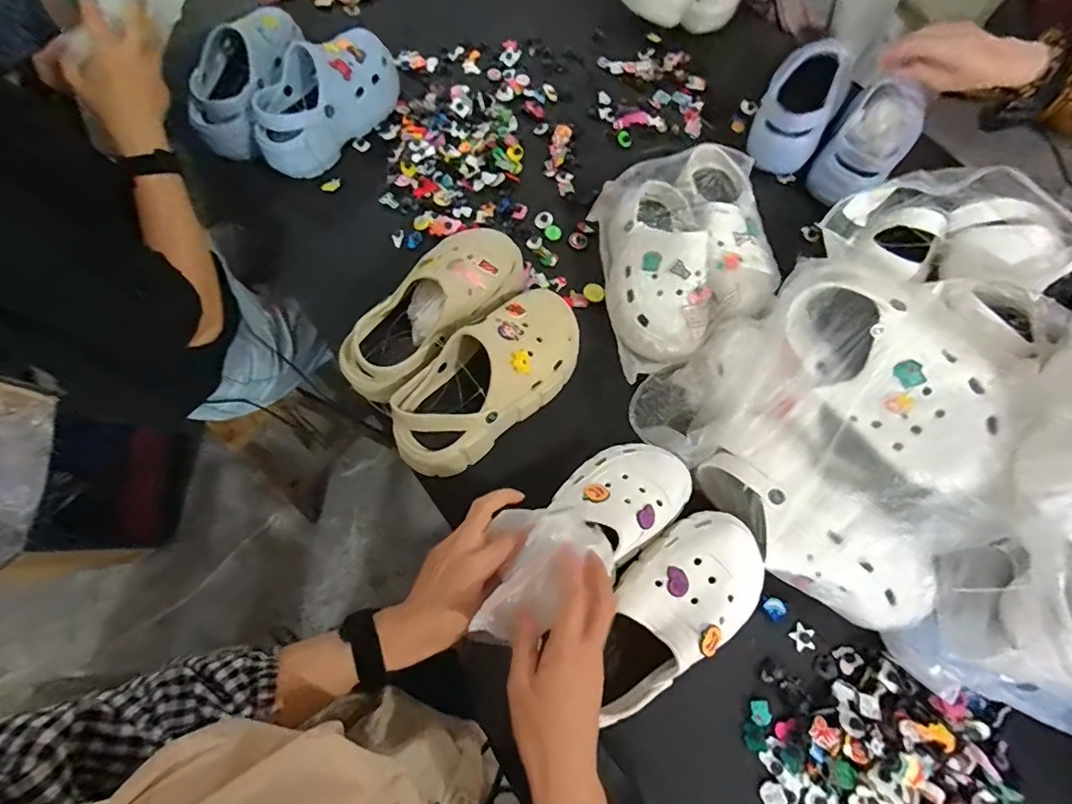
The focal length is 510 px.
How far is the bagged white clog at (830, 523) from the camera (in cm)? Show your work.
Edges: (718, 449), (927, 616)
Real size: about 27.3 cm
Apparent size = sqrt((927 - 718)^2 + (616 - 449)^2) = 268 px
Depth = focal length * real size / apparent size = 510 * 27.3 / 268 = 52.0 cm
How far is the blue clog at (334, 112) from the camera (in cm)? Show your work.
Edges: (259, 152), (382, 42)
Real size: about 24.7 cm
Apparent size = sqrt((382 - 259)^2 + (152 - 42)^2) = 165 px
Depth = focal length * real size / apparent size = 510 * 24.7 / 165 = 76.3 cm
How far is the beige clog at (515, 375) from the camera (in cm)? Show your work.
Edges: (398, 452), (572, 308)
Real size: about 26.6 cm
Apparent size = sqrt((572 - 398)^2 + (452 - 308)^2) = 226 px
Depth = focal length * real size / apparent size = 510 * 26.6 / 226 = 60.0 cm
